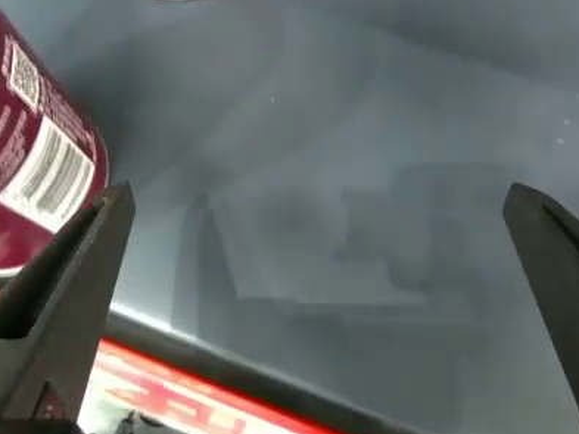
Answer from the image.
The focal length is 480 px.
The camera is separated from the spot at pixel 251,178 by 16.4cm.
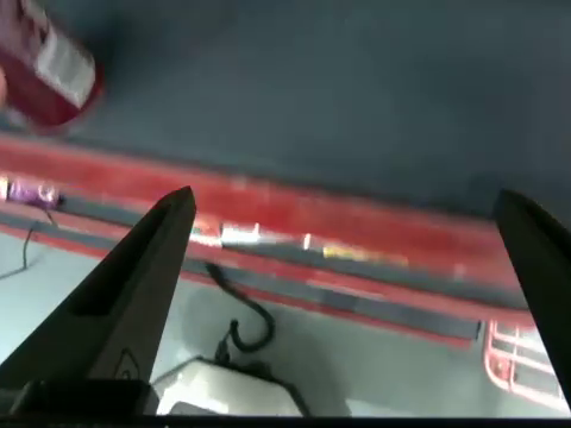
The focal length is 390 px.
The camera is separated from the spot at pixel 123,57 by 26.5cm.
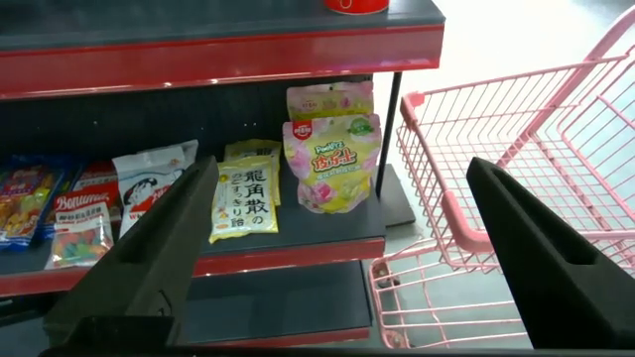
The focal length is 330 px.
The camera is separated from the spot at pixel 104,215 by 62.8cm.
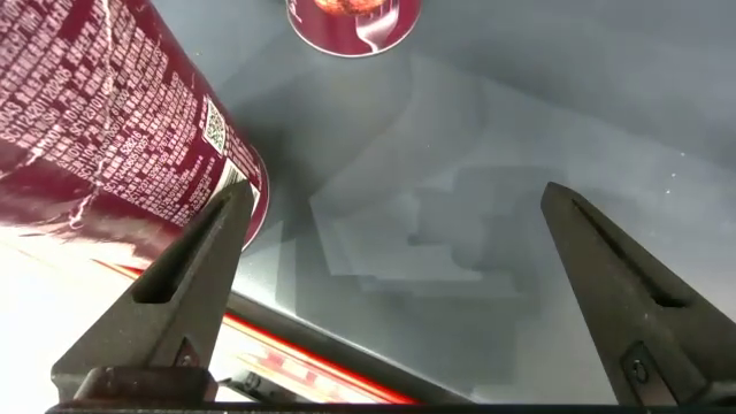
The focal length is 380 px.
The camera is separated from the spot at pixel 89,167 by 7.7cm.
